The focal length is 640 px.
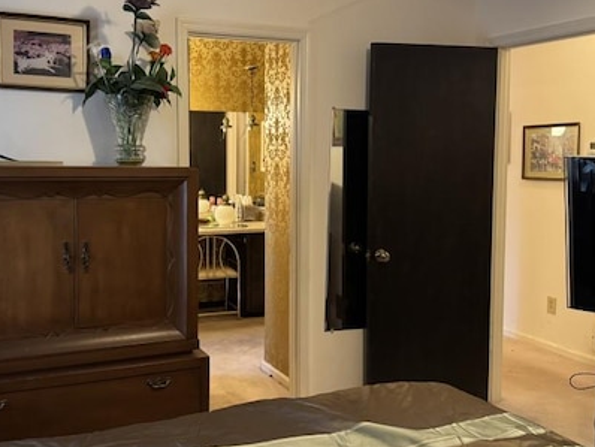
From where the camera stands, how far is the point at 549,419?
3639 mm

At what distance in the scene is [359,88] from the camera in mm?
3535

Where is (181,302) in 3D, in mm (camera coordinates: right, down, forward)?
(-487, 331, 2658)

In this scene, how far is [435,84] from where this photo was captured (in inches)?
140

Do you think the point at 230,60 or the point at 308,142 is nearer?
the point at 308,142

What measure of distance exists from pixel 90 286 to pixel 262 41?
1.59 metres

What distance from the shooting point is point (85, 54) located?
9.27 feet

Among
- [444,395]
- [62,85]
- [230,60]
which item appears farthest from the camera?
[230,60]

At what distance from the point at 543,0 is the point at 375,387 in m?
2.42

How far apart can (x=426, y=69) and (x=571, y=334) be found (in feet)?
7.65

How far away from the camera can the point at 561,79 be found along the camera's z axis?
472cm

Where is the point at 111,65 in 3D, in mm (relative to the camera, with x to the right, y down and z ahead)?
(-837, -713, 2787)

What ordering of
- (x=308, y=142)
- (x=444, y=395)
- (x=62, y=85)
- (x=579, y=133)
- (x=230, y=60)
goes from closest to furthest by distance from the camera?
(x=444, y=395)
(x=62, y=85)
(x=308, y=142)
(x=579, y=133)
(x=230, y=60)

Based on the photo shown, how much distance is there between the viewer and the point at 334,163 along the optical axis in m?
3.51

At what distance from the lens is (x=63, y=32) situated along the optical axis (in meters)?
2.78

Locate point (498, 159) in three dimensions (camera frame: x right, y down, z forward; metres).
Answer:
(1.17, -0.38, 3.82)

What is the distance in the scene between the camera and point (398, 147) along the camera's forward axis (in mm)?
3510

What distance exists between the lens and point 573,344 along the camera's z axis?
4.68 meters

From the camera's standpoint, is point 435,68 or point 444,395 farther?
point 435,68

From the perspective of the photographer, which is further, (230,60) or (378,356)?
(230,60)

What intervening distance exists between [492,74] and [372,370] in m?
1.79

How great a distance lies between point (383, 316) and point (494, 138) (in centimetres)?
121

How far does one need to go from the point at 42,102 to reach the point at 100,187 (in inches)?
24.1
